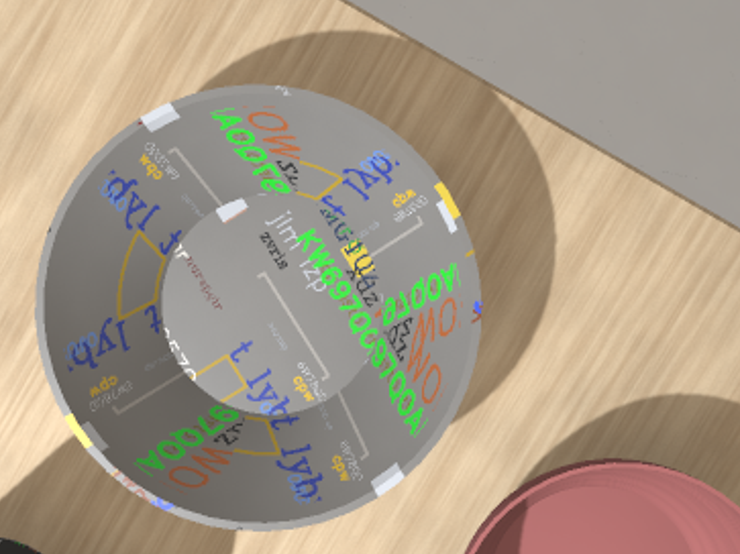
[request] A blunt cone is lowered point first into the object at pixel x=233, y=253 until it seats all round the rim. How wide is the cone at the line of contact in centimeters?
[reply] Around 14.2 centimetres.
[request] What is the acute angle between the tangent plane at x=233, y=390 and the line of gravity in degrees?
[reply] Around 90°.
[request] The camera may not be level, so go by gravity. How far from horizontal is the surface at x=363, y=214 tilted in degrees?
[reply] Around 54°.
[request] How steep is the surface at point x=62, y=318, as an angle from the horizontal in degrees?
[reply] Around 57°.
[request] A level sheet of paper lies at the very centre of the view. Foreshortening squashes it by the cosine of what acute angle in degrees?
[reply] Around 1°.
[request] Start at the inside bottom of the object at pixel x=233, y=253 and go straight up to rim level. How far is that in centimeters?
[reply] Around 4.2 centimetres.
